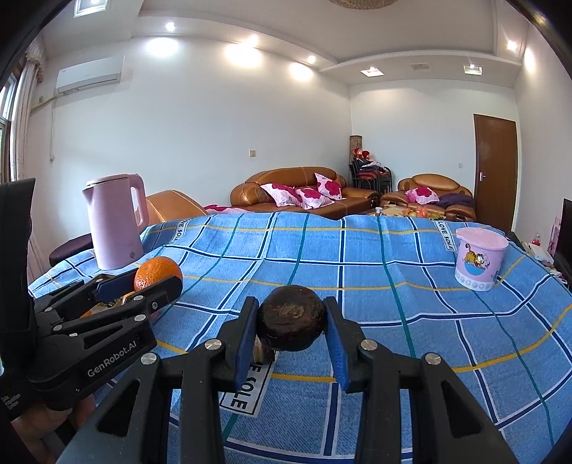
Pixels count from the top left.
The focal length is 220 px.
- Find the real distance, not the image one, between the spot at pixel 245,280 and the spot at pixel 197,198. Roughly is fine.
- 8 ft
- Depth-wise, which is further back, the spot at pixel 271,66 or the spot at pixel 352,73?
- The spot at pixel 352,73
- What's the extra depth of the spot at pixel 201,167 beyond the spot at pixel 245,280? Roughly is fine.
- 6 ft
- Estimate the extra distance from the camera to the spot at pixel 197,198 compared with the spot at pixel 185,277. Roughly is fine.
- 6 ft
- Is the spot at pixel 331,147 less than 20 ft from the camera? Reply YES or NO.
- YES
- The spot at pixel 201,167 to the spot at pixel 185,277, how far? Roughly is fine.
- 7 ft
